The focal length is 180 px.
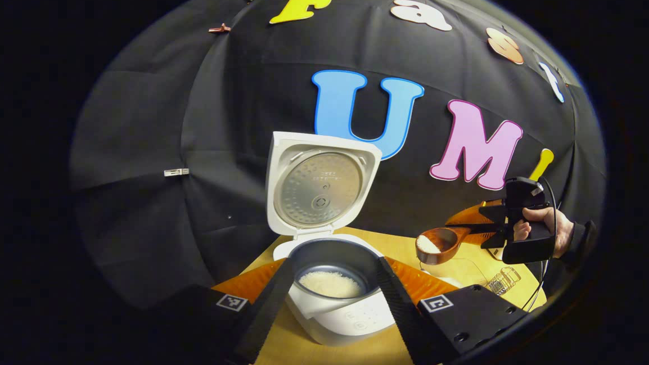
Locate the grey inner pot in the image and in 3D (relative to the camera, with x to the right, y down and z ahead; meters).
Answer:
(328, 263), at (0.008, 0.241, 0.430)

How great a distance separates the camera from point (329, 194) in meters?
0.384

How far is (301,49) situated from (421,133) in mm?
500

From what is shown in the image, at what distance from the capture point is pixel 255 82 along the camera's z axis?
51.8 cm

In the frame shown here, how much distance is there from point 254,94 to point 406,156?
22.61 inches

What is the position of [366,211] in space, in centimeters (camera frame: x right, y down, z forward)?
(16.1, 12.7, 66.5)

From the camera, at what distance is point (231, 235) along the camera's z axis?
0.706 m

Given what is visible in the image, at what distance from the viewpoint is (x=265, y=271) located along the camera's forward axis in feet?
0.386

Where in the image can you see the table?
(337, 356)

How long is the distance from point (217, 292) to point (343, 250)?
382 millimetres

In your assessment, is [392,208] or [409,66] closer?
[409,66]

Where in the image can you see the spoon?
(441, 244)

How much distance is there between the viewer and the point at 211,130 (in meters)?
0.572

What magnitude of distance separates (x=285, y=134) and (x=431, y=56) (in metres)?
0.530

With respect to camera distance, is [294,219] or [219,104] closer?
[294,219]

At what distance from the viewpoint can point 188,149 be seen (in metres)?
0.533

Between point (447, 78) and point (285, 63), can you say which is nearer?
point (447, 78)

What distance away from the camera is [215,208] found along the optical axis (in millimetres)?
648

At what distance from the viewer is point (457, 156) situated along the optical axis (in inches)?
18.51

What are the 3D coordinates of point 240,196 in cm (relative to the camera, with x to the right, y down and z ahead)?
(-35.4, 6.7, 69.9)
